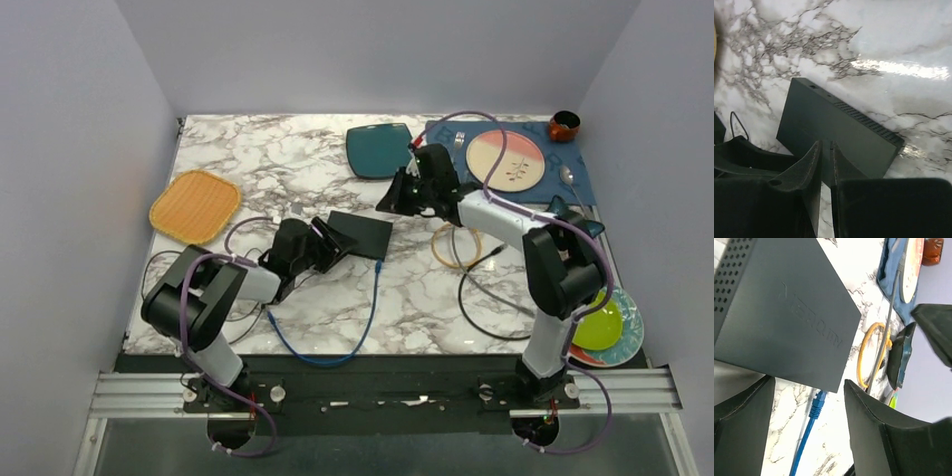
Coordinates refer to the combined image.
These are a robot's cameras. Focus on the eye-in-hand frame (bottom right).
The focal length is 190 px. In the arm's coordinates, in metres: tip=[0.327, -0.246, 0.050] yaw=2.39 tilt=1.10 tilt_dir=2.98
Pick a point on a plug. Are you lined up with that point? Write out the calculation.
Plug: pixel (817, 405)
Where the gripper would land if lowered vertically: (799, 380)
Gap right in the picture ≈ 0.046 m
Gap up in the picture ≈ -0.054 m
Picture right, in the arm's axes = (cos(yaw), sin(yaw)) = (cos(2.39), sin(2.39)) = (-0.731, 0.683)
Picture up, in the arm's axes = (-sin(yaw), cos(yaw)) = (-0.683, -0.731)
Move = gap right × picture right + gap up × picture up = 0.046 × (-0.731, 0.683) + (-0.054) × (-0.683, -0.731) = (0.003, 0.071) m
Target = tip + move = (0.327, -0.246) + (0.003, 0.071) = (0.330, -0.175) m
Length of the move = √(0.003² + 0.071²) = 0.071 m
Lined up (within 0.02 m)? 0.071 ≥ 0.02, so no
